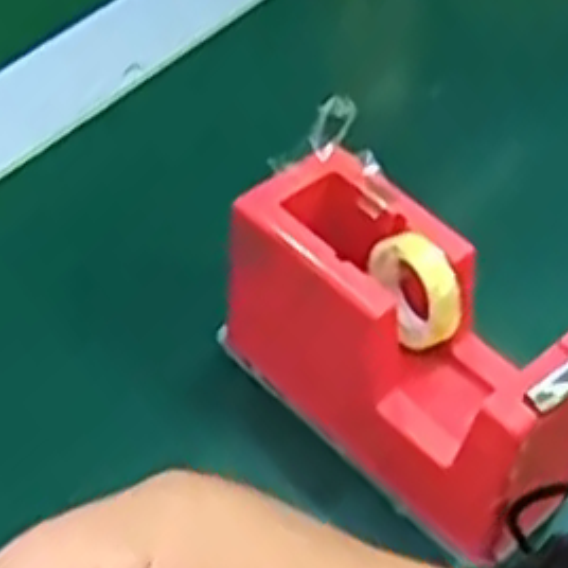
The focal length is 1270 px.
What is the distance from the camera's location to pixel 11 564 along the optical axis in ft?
0.797

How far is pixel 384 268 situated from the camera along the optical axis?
42.7cm

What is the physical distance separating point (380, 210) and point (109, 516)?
0.676ft

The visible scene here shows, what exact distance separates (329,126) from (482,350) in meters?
0.093

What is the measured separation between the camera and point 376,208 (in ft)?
1.399

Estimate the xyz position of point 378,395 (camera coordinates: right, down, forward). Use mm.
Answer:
(31, 37, 419)

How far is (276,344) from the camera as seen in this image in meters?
0.445

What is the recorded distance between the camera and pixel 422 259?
410 mm

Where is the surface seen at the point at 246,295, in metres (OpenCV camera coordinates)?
(-0.013, 0.004, 0.442)

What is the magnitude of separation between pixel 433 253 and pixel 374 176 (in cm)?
3.9

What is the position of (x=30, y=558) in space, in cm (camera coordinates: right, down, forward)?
(-4.8, 5.2, 24.2)

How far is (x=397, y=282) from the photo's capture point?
426 millimetres

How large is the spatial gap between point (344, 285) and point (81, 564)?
0.181 m

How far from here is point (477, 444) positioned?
1.250ft

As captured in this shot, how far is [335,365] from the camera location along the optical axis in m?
0.428

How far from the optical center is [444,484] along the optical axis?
0.406 metres
